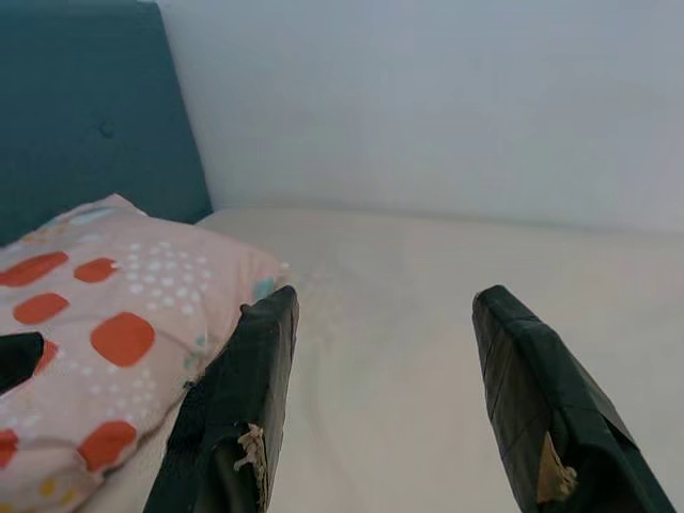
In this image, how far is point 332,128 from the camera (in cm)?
84.2

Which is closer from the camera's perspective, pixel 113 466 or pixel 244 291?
pixel 113 466

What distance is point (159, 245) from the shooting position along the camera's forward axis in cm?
58.2

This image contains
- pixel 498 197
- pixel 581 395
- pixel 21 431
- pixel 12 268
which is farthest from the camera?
pixel 498 197

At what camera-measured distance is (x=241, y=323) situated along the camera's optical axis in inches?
3.17

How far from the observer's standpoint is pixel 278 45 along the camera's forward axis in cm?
81.6

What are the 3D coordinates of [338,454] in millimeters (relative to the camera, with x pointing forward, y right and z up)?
(430, -5, -201)

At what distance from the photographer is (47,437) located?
1.268 feet

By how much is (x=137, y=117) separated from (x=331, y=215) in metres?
0.419

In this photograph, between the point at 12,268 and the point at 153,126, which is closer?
the point at 12,268

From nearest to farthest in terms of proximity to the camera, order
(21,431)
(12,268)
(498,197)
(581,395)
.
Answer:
(581,395) < (21,431) < (12,268) < (498,197)

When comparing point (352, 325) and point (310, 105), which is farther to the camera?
point (310, 105)

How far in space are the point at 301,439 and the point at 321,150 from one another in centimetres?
57.6

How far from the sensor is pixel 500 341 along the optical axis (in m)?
0.084

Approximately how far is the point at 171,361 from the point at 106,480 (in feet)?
0.417

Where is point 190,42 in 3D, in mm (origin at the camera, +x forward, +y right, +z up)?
(868, -305, 421)

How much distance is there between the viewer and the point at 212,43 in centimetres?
85.5

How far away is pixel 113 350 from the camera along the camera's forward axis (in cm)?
45.3

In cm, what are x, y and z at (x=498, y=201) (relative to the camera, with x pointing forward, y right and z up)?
(79.6, 28.5, 9.2)

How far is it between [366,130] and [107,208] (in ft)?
1.527

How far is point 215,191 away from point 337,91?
14.87 inches

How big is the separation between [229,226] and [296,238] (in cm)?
16.7

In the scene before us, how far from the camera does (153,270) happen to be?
0.543 meters
